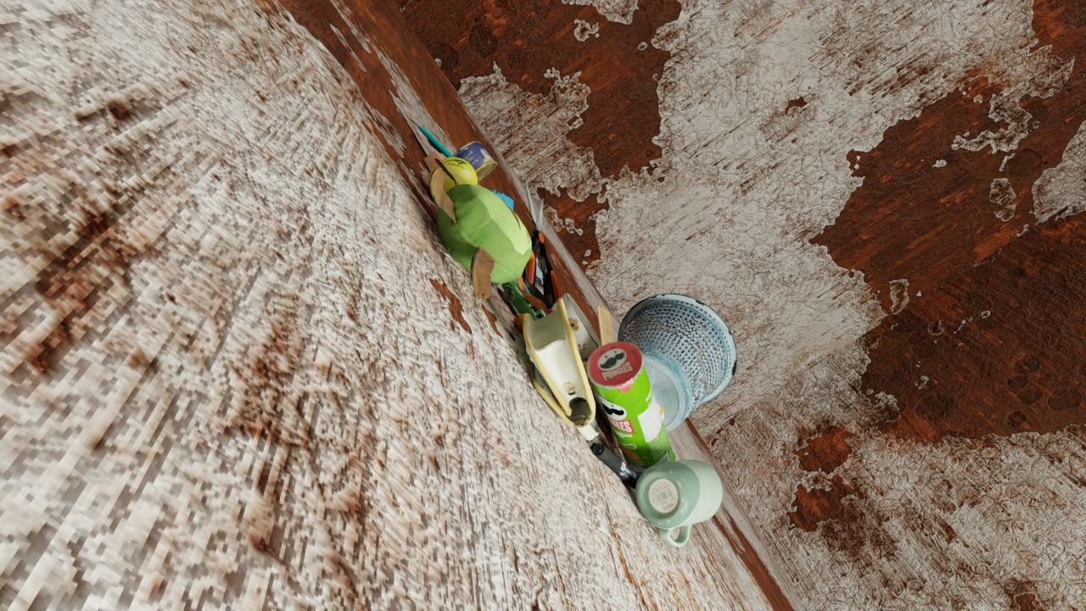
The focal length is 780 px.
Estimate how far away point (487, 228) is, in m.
0.883
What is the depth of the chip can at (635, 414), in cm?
103.0
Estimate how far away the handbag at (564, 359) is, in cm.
94.4
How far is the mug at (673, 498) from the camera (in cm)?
101.4
